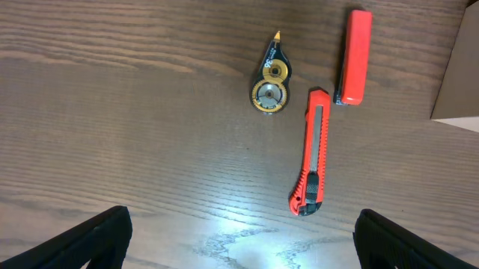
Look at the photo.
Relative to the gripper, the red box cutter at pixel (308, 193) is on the right.
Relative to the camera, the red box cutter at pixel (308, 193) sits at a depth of 282 millimetres.
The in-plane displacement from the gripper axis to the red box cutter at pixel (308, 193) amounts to 78 millimetres right and 113 millimetres down.
